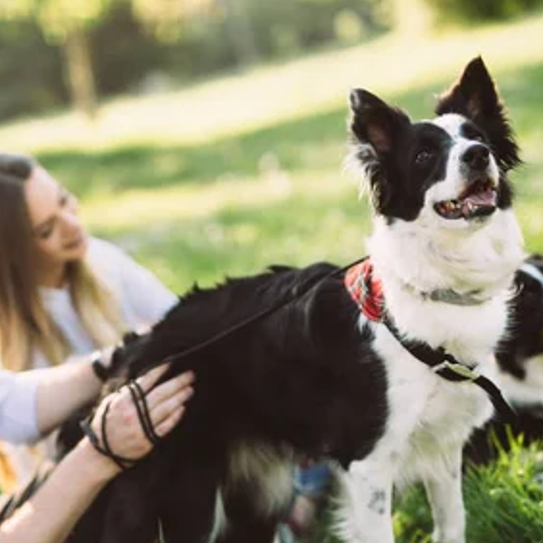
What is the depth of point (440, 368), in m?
2.641
